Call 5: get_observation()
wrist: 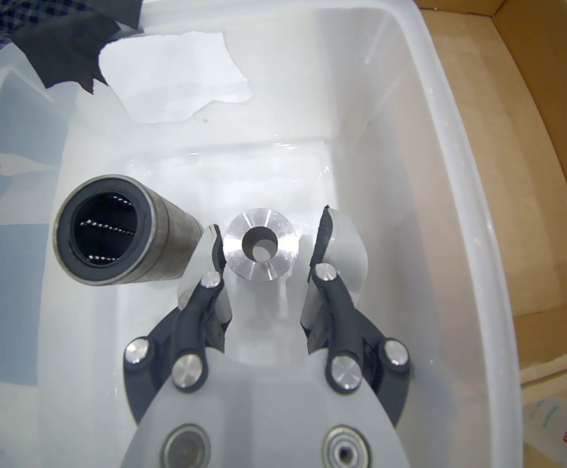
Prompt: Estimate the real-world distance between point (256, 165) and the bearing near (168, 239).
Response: Approx. 9.5 cm.

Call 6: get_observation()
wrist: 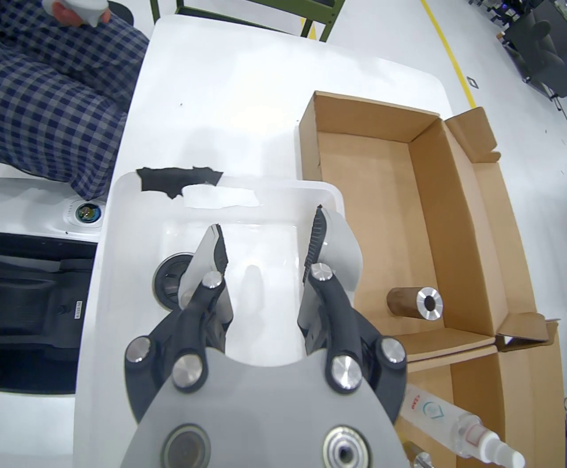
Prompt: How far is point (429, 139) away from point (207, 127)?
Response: Approx. 34.4 cm.

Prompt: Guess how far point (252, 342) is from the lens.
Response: Approx. 24.1 cm.

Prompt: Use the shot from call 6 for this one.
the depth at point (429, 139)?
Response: Approx. 32.4 cm.

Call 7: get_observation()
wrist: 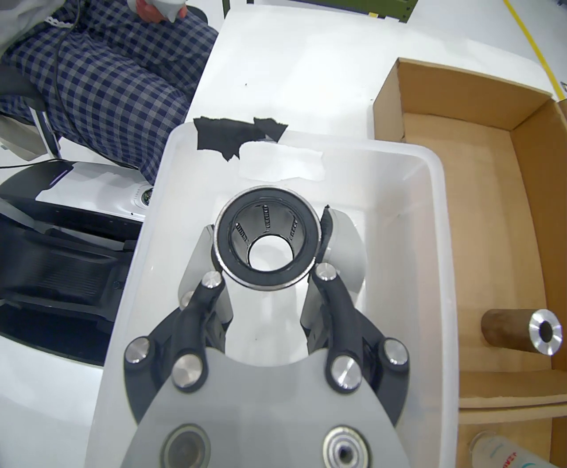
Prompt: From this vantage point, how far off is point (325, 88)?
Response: Approx. 29.0 cm.

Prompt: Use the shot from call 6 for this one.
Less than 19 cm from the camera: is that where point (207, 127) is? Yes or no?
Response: No.

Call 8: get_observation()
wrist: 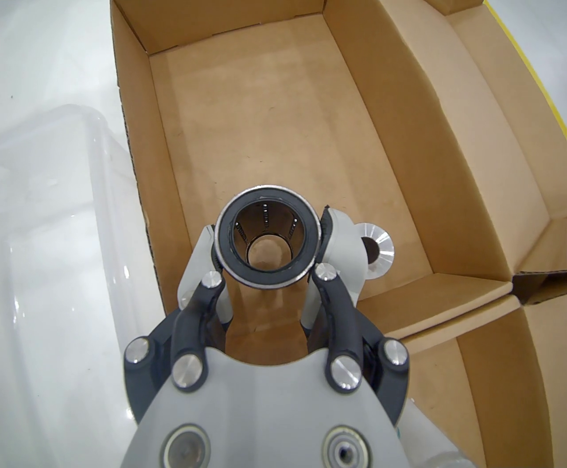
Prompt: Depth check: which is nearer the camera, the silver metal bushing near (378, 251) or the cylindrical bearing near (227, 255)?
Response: The cylindrical bearing.

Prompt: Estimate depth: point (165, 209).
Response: Approx. 15.6 cm.

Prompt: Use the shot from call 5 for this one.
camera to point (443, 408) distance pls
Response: Approx. 7.0 cm.

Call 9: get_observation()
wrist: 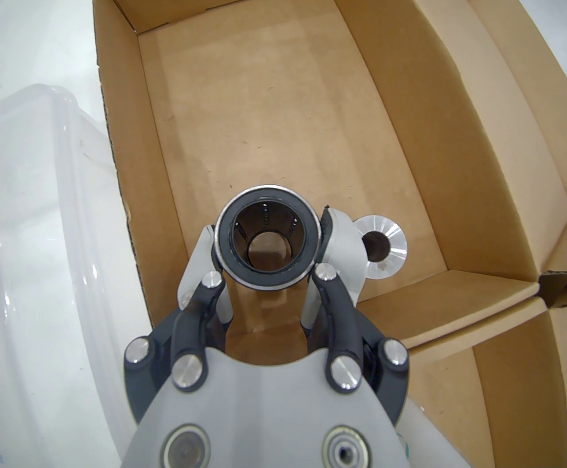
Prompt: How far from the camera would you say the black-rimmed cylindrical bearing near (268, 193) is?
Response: Approx. 11.1 cm.

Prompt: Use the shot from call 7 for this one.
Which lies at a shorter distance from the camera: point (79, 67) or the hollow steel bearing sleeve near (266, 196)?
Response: The hollow steel bearing sleeve near (266, 196).

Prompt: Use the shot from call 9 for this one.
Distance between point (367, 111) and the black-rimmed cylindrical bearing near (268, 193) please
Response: Approx. 13.8 cm.

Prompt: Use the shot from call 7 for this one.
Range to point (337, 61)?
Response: Approx. 30.6 cm.

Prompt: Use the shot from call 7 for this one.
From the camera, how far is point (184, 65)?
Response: Approx. 41.8 cm.

